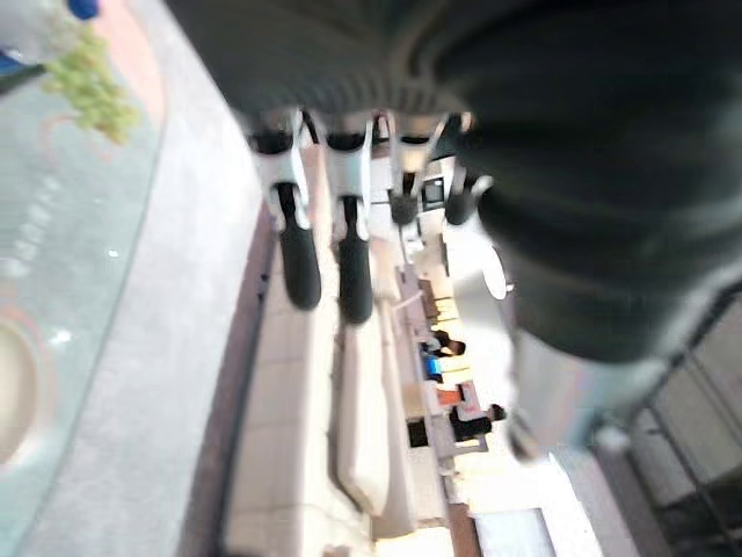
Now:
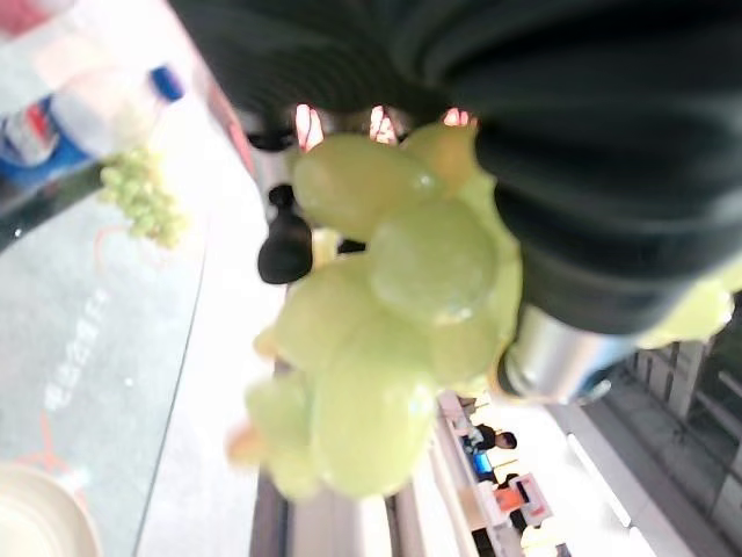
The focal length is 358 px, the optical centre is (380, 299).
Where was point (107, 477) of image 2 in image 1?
[65, 335]
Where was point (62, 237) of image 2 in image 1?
[12, 125]
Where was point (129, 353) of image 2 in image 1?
[81, 237]
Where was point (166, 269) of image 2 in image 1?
[117, 159]
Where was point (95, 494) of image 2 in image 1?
[55, 346]
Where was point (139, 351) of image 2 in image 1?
[91, 236]
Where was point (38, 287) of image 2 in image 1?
out of view
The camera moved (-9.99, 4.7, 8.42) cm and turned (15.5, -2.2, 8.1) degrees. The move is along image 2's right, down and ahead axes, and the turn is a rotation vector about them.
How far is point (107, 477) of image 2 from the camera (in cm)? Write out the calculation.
Same point in image 1: (65, 335)
Lens distortion: small
Corrected for the turn = (65, 335) rotated by (-15.5, 2.2, -8.1) degrees = (79, 482)
Shift in x = 79 - 107 = -28 px
Pixels from centre = 79 - 380 = -301 px
Depth = (focal length * move right - pixels from centre * move ahead) / shift = (358 * (-9.99) - (-301) * 8.42) / (-28) = (-3576.42 - (-2534.42)) / (-28) = -1042 / (-28) = 37.2 cm
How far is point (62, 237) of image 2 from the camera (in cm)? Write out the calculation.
Same point in image 1: (12, 125)
Lens distortion: too large to triangulate
Depth by eye ≈ 42.2 cm
